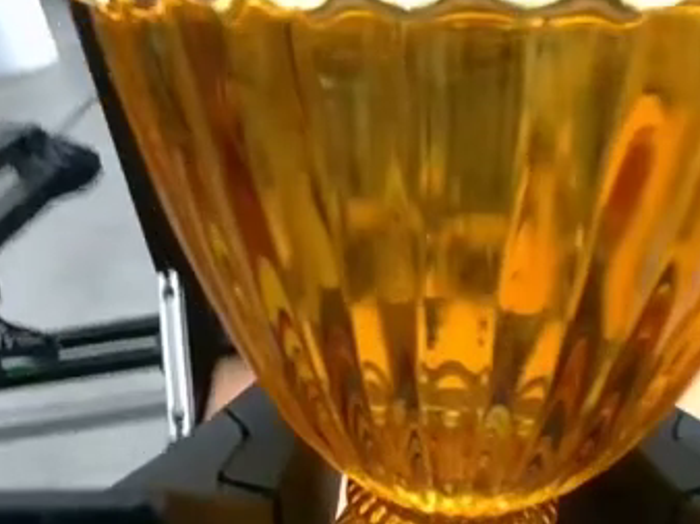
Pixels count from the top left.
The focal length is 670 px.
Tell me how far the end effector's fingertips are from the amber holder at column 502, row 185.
6.1 centimetres
